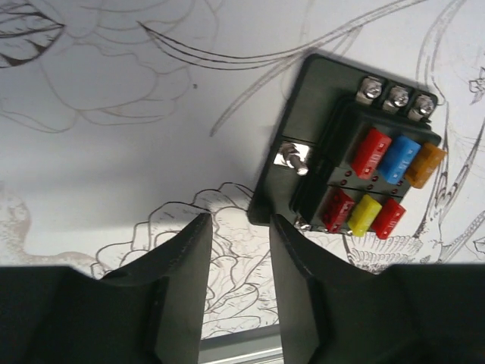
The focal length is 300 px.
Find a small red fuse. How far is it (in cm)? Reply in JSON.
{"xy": [341, 204], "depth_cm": 13.0}
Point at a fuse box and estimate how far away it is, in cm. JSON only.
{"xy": [356, 143], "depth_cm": 12.1}
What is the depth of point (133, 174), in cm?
13.1
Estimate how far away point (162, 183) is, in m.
0.136
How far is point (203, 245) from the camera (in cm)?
12.4
